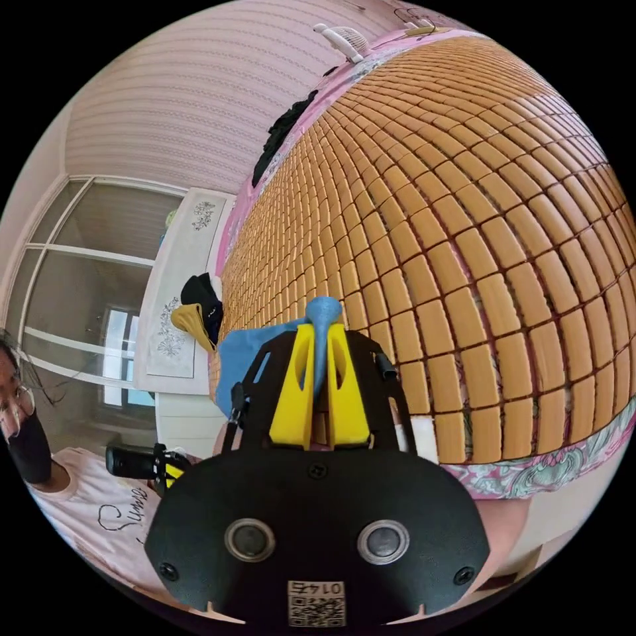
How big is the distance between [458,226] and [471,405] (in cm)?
13.4

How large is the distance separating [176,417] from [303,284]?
58.10 inches

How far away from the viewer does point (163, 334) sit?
40.70 inches

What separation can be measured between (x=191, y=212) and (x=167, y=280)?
2.503 ft

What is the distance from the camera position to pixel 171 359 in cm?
102.6

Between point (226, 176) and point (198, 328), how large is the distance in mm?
1674

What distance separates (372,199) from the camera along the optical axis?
7.25 inches

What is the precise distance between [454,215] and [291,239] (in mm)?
313

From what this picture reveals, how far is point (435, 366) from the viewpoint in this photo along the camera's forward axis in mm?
118

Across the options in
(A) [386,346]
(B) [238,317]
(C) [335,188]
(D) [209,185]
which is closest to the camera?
(A) [386,346]

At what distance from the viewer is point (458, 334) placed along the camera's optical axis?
108 millimetres

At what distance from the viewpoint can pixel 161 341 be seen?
1.01 meters

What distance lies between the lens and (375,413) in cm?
6.4

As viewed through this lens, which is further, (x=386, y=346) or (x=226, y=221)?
(x=226, y=221)

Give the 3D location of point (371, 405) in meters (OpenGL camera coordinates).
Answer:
(0.021, -0.032, -0.067)

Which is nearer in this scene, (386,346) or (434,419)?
(434,419)

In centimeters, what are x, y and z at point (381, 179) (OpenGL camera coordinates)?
(7.5, 17.3, -17.4)

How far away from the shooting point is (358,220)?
0.660ft

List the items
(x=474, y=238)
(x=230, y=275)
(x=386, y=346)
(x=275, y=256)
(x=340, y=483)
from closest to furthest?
(x=340, y=483), (x=474, y=238), (x=386, y=346), (x=275, y=256), (x=230, y=275)

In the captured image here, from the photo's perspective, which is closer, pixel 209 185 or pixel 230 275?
pixel 230 275

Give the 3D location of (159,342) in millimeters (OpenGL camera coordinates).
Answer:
(-1107, -129, -1001)

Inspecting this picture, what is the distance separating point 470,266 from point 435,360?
0.243 ft

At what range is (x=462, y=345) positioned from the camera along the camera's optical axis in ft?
0.34
